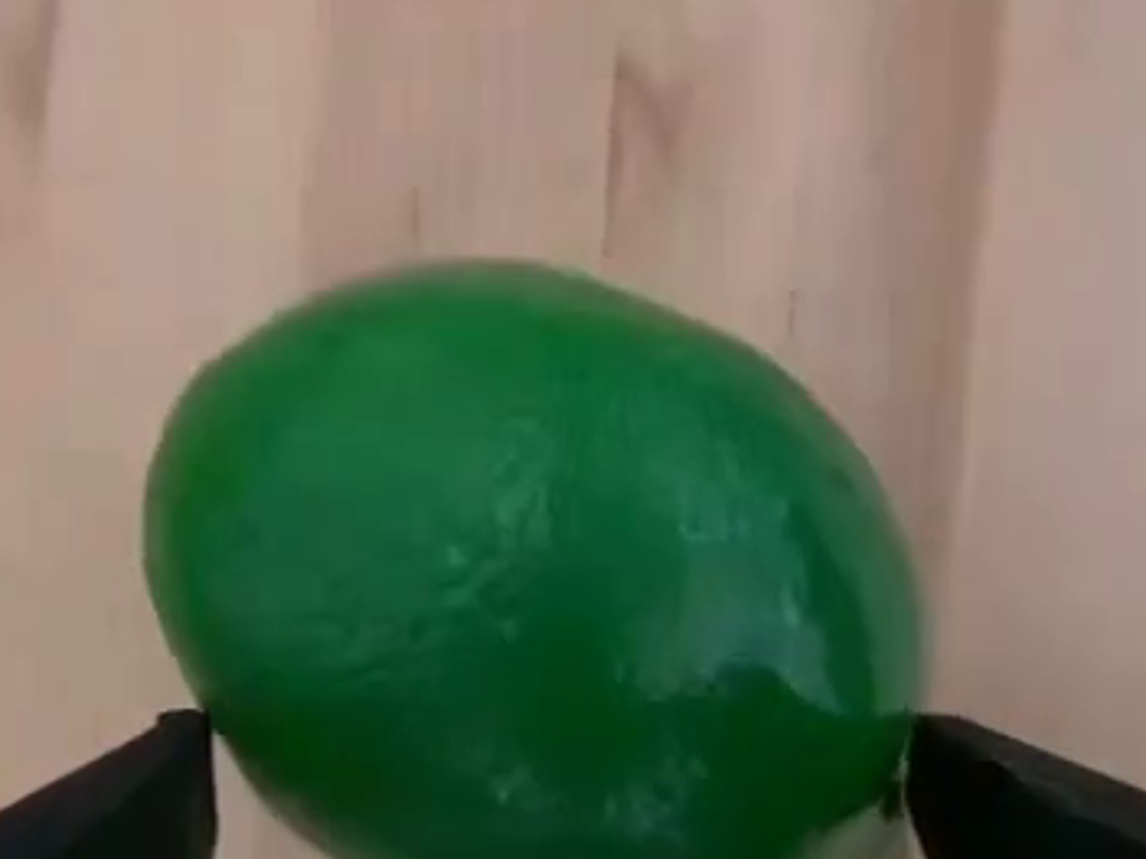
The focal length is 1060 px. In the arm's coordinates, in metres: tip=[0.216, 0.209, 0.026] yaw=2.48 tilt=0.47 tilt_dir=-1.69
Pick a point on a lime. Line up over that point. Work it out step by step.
Lime: at (533, 579)
Spot straight below the gripper: (582, 752)
Gap right in the picture ≈ 0.000 m
Gap up in the picture ≈ 0.016 m
Picture right, in the arm's axes = (cos(yaw), sin(yaw)) = (cos(2.48), sin(2.48)) = (-0.789, 0.614)
Picture up, in the arm's axes = (-sin(yaw), cos(yaw)) = (-0.614, -0.789)
Move = gap right × picture right + gap up × picture up = 0.000 × (-0.789, 0.614) + 0.016 × (-0.614, -0.789) = (-0.010, -0.013) m
Goal = tip + move = (0.216, 0.209) + (-0.010, -0.013) = (0.206, 0.196) m
Length of the move = √((-0.010)² + (-0.013)²) = 0.016 m
Already lined up (within 0.02 m)? 0.016 < 0.02, so yes
